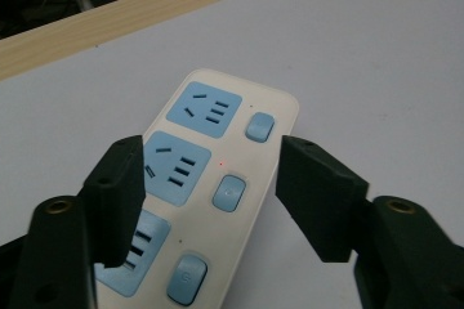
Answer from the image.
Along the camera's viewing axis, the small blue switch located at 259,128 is 14.6 cm out.
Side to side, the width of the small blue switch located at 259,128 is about 1.1 cm.
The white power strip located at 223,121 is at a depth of 15.2 cm.
